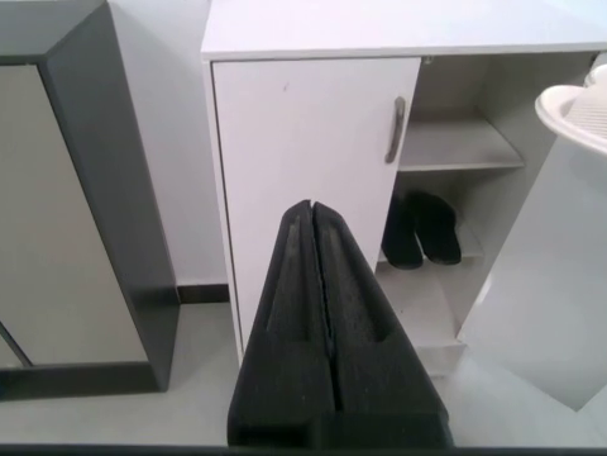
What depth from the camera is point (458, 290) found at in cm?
73.9

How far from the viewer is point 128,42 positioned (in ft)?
1.834

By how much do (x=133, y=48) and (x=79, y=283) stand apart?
13.32 inches

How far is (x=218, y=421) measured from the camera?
2.362ft

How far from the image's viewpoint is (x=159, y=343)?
727 millimetres

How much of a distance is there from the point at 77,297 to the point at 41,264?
0.071 m

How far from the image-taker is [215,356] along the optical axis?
81.2 centimetres

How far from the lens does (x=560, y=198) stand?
51.7 cm

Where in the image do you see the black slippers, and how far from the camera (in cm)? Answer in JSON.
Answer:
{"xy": [421, 228], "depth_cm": 67.1}

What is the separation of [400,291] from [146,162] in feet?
1.719

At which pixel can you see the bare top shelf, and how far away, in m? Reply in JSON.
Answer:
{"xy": [459, 147], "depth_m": 0.581}

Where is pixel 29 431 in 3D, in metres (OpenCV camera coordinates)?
(-0.486, 0.361, 0.681)

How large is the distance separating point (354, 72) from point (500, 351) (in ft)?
1.722

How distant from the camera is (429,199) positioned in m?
0.712

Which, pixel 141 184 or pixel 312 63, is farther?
pixel 141 184

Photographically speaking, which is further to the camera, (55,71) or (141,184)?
(141,184)

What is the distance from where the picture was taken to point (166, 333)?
768 millimetres

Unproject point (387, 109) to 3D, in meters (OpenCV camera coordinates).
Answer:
(0.086, -0.122, 0.429)
